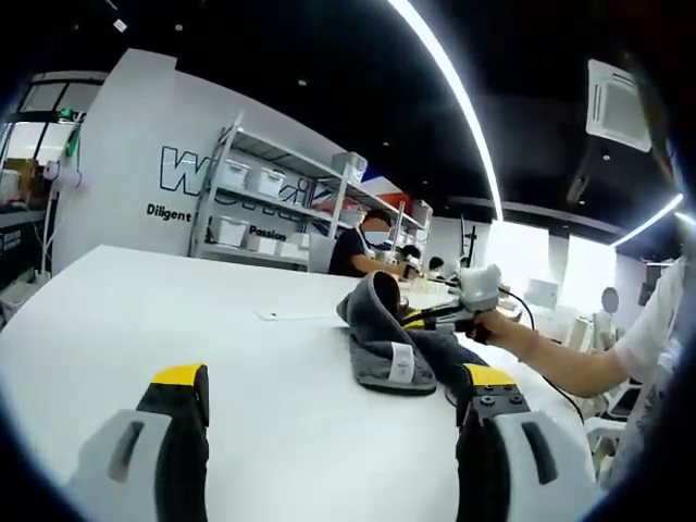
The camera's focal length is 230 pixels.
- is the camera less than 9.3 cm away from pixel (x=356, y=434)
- No.
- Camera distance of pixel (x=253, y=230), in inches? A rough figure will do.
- 107 in.
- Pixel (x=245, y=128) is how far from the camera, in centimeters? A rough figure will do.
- 229 cm.
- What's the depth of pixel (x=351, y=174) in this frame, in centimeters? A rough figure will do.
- 298 cm.
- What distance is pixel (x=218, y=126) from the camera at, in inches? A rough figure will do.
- 80 in.
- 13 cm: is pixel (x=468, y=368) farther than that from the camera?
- No.
